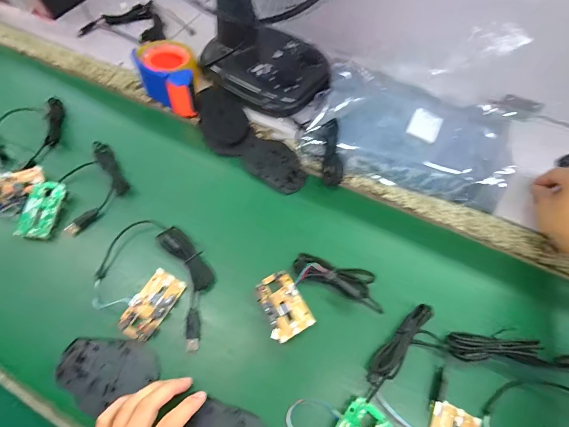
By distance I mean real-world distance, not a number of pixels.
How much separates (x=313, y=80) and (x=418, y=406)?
489 mm

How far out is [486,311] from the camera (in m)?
0.402

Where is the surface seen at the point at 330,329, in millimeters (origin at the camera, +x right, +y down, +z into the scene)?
(59, 150, 392)

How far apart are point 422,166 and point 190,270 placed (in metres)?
0.354

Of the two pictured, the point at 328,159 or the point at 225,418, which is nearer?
the point at 225,418

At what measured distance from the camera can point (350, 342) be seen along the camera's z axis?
15.27 inches

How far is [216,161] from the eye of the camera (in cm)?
65.6

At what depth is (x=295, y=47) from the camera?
54.3 centimetres

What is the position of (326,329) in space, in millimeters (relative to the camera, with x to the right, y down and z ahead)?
(54, 150, 391)

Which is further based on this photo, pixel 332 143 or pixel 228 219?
pixel 228 219

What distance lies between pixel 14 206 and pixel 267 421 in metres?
0.461

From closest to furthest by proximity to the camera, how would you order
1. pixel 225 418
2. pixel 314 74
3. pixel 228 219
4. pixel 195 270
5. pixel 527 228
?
pixel 225 418
pixel 195 270
pixel 527 228
pixel 314 74
pixel 228 219

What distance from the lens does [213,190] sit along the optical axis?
2.205 ft

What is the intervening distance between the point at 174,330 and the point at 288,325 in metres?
0.140

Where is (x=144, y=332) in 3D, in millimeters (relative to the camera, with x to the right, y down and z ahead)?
(-165, 139, 354)

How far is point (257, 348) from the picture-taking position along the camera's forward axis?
372 mm

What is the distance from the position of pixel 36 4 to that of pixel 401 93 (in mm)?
736

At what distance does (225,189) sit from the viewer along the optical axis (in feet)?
2.214

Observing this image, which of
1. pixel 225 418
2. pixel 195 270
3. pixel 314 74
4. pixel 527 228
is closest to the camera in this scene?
pixel 225 418

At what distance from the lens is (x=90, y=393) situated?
12.94 inches

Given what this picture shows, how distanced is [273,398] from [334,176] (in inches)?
11.84

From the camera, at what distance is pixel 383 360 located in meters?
0.335

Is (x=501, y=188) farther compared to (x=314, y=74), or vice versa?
(x=314, y=74)
